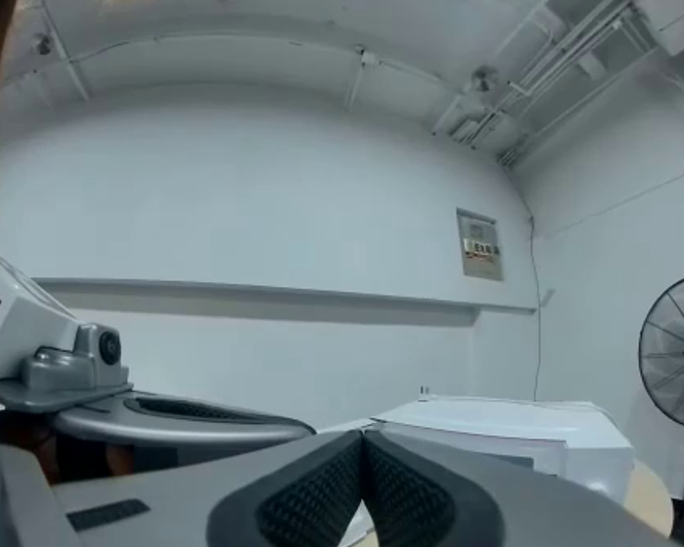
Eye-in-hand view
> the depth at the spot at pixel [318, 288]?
The camera is 132.7cm from the spot at pixel [318, 288].
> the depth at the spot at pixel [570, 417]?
The camera is 28.2cm from the spot at pixel [570, 417].
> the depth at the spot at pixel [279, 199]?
The camera is 143.2cm from the spot at pixel [279, 199].
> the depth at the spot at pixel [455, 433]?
The camera is 32.2cm from the spot at pixel [455, 433].
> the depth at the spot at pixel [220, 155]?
The camera is 143.3cm from the spot at pixel [220, 155].
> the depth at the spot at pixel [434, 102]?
The camera is 179.8cm from the spot at pixel [434, 102].
